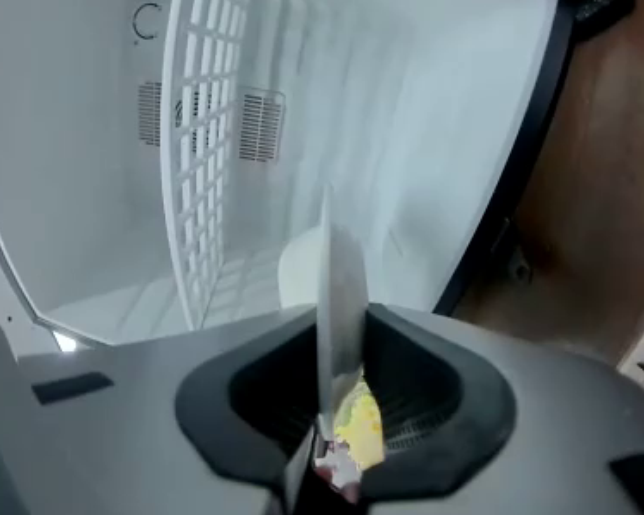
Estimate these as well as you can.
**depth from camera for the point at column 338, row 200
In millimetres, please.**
381mm

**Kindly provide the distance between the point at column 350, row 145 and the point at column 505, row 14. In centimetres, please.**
24.6cm

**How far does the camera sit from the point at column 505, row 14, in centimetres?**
9.3cm

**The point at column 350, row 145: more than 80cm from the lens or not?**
No

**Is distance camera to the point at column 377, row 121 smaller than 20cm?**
No

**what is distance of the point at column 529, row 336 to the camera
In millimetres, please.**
168mm

